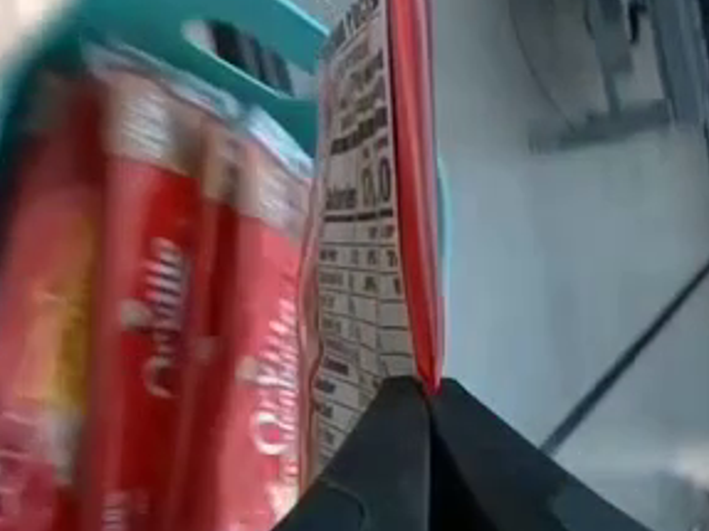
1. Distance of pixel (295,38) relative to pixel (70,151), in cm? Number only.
9.2
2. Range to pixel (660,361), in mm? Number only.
3387
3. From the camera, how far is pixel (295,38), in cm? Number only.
29.7
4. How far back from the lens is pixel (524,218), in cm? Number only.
250.7
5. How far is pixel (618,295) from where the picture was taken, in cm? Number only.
308.4
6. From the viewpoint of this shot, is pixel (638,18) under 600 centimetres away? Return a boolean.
True
